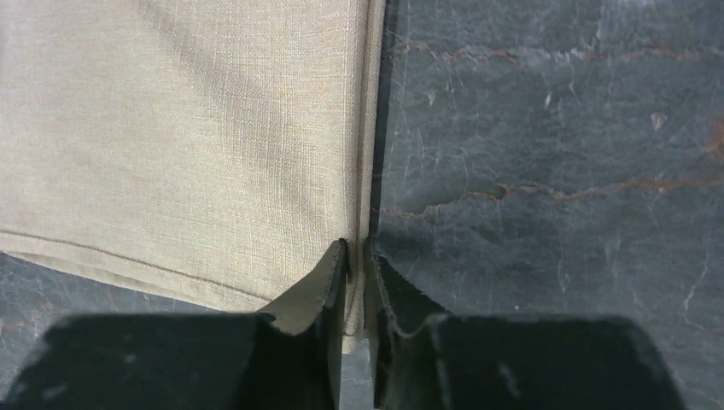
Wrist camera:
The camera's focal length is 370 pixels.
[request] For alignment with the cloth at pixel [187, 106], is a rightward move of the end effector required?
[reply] nope
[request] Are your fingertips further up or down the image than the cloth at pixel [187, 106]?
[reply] down
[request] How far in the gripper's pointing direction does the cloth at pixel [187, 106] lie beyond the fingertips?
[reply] approx. 61 mm
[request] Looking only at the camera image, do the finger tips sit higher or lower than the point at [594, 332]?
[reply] higher
